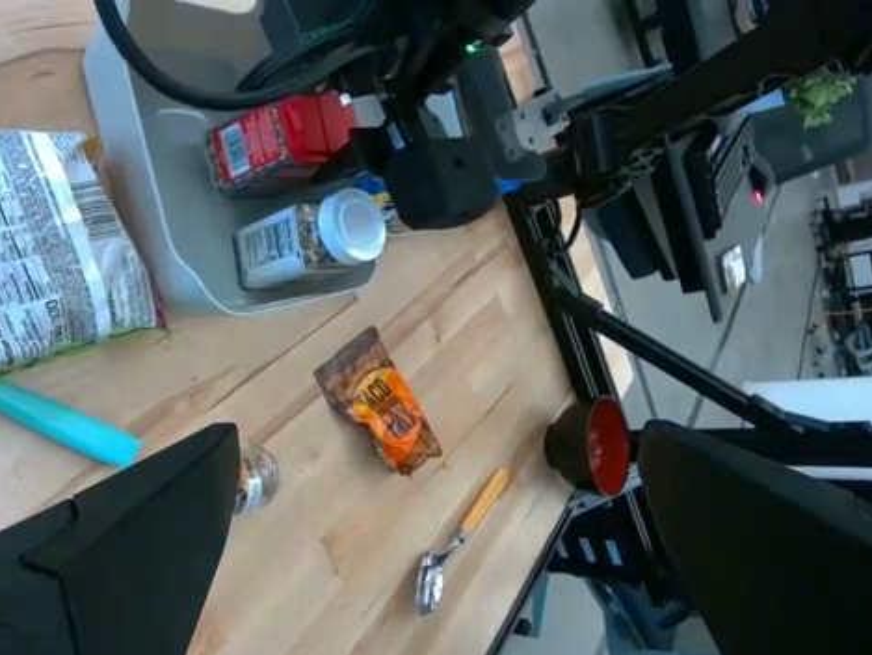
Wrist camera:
For the next grasp on the small jar located at [318, 239], shift left or shift right? -> The lateral correction needed for the small jar located at [318, 239] is to the left.
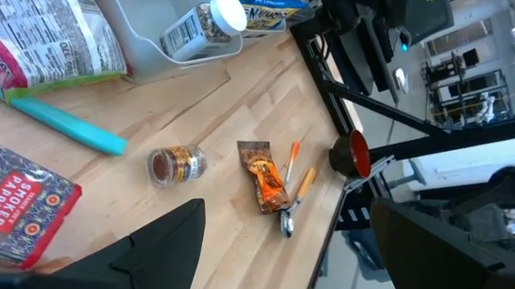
For the next grasp on the teal-handled utensil located at [81, 131], shift left or shift right? -> The lateral correction needed for the teal-handled utensil located at [81, 131] is to the left.
